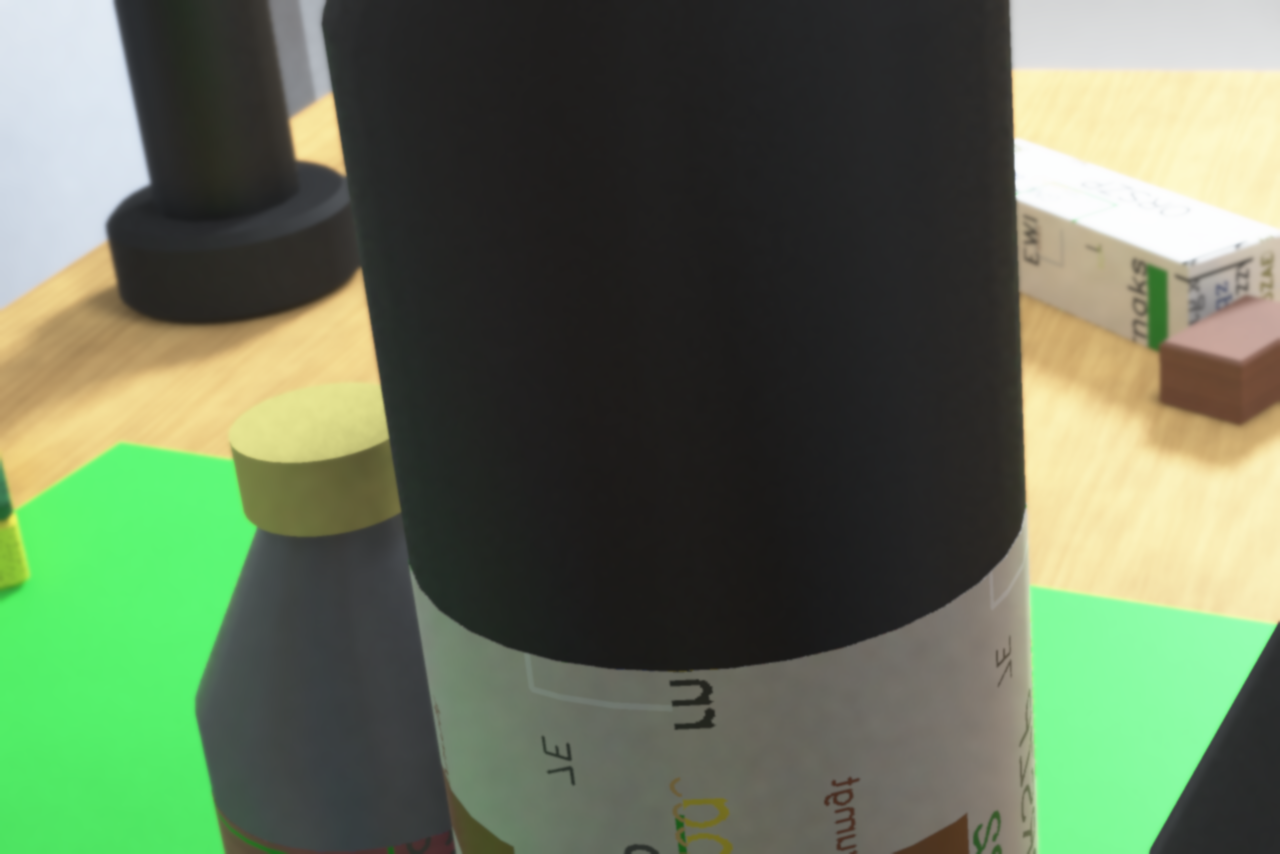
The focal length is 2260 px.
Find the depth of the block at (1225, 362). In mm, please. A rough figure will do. Approximately 671mm.
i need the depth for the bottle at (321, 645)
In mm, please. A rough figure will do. Approximately 358mm.
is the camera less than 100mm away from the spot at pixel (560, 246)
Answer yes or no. No.
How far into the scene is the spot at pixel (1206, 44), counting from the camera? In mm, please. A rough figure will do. Approximately 3468mm.
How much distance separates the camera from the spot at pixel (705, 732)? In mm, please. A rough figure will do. Approximately 287mm.
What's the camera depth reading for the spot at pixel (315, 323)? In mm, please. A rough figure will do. Approximately 831mm.
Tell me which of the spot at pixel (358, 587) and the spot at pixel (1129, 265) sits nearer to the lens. The spot at pixel (358, 587).
